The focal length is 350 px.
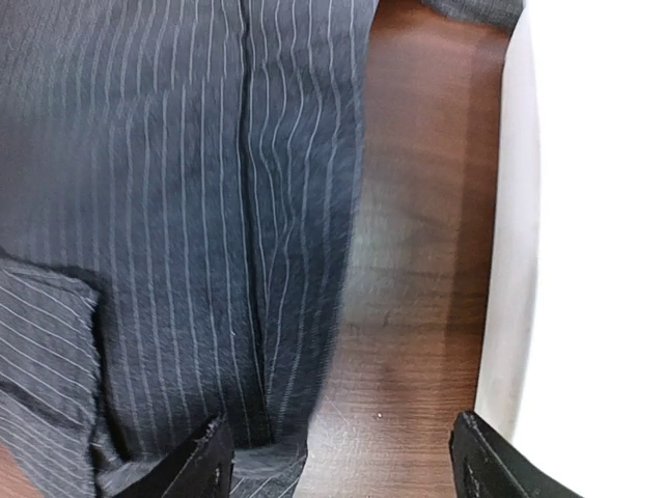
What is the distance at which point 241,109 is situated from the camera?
190 millimetres

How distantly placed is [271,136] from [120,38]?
0.484ft

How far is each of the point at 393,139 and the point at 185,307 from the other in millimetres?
151

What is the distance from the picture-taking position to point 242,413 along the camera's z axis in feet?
0.577

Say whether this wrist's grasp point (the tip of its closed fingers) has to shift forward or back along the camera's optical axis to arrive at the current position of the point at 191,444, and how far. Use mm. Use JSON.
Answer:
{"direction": "back", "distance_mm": 21}

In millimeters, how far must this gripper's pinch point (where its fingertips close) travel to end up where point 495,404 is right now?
81

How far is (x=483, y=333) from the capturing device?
190 mm

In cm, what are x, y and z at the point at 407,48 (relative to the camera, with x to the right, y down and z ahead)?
(4.6, -13.0, 20.2)

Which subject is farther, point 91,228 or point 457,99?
point 457,99

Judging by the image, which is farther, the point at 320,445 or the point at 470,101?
the point at 470,101

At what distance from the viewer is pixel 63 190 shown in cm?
17.7

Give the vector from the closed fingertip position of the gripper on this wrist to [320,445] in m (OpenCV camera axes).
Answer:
(-0.011, 0.059, 0.087)

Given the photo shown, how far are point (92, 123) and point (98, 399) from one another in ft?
0.579

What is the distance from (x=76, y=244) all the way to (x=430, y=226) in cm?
21.3

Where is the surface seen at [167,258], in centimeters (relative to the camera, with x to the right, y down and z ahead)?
(-9.4, 0.7, 18.0)

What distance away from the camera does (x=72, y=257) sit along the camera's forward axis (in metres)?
0.175

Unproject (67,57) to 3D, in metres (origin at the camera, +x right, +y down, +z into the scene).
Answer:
(-0.197, -0.139, 0.179)

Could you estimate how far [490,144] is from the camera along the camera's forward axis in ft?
0.658

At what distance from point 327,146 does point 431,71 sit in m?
0.089

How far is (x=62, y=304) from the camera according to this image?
17.3 cm

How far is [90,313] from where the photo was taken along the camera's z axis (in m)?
0.174

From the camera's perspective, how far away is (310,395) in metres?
0.179

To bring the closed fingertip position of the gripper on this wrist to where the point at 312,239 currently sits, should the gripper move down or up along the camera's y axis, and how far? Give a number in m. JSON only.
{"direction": "up", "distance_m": 0.059}
